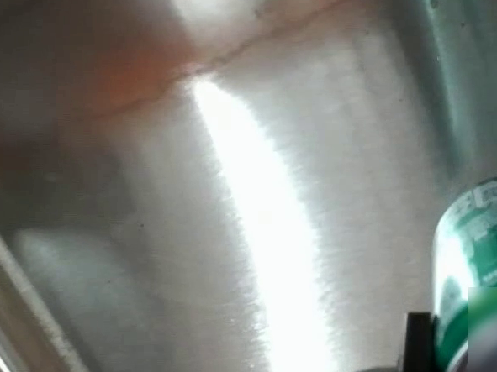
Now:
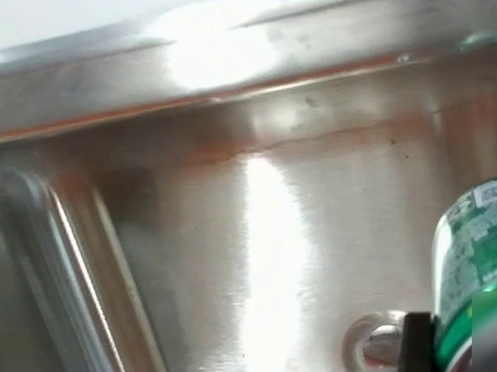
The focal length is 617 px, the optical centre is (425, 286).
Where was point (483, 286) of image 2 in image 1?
moved
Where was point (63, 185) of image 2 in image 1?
out of view
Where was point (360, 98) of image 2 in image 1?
out of view
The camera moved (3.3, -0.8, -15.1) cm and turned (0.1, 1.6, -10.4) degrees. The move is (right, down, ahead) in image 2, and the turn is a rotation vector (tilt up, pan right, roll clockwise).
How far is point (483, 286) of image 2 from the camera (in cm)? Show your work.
In image 1: it moved, so can't triangulate
Depth ~ 14.2 cm
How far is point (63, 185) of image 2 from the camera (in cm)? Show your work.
In image 1: out of view, so can't triangulate
Depth ~ 36.1 cm
